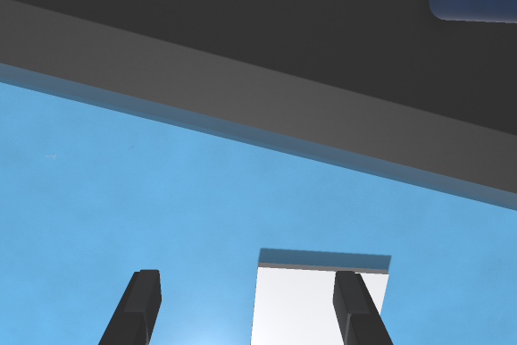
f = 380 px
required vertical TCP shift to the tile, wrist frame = 7.8 cm down.
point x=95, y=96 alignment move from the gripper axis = 8.5 cm to the left and 5.1 cm up.
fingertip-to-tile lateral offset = 3.4 cm to the right.
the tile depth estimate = 23.6 cm.
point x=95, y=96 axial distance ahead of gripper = 9.0 cm.
